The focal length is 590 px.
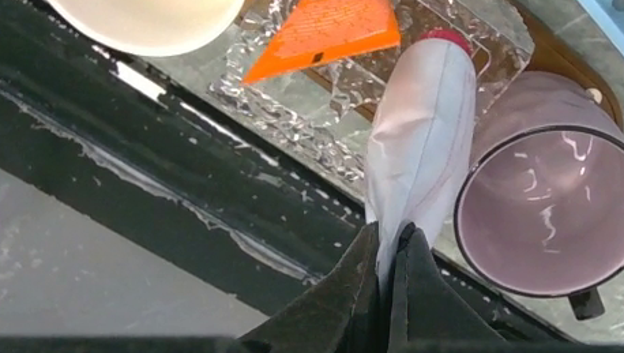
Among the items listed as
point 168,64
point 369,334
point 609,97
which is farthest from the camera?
point 168,64

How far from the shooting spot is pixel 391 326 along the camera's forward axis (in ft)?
0.279

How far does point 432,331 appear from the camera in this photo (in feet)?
0.261

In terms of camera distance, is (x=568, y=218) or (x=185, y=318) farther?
(x=185, y=318)

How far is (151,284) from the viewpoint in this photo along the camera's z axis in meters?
0.461

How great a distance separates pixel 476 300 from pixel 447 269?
0.034 m

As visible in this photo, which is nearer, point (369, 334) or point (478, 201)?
point (369, 334)

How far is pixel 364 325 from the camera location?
85mm

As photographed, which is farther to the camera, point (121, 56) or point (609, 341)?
point (609, 341)

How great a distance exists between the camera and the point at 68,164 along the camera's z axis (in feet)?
1.372

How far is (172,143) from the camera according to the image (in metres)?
0.400

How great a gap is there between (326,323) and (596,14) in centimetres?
20.8

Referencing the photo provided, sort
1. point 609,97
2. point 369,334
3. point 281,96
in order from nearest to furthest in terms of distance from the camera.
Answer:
point 369,334 < point 281,96 < point 609,97

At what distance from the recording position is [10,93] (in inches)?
15.80

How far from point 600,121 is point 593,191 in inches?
3.08

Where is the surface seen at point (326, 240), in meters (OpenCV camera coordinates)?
(0.012, 0.044, 0.415)

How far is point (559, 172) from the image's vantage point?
32.1 centimetres

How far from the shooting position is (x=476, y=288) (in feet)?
1.359

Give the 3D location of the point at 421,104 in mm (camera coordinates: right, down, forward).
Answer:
(31, -21, 166)

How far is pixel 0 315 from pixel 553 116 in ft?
1.487

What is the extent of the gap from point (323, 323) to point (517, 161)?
267 millimetres

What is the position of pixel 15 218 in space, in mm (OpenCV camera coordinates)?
(-202, 29, 451)

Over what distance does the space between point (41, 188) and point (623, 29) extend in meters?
0.380
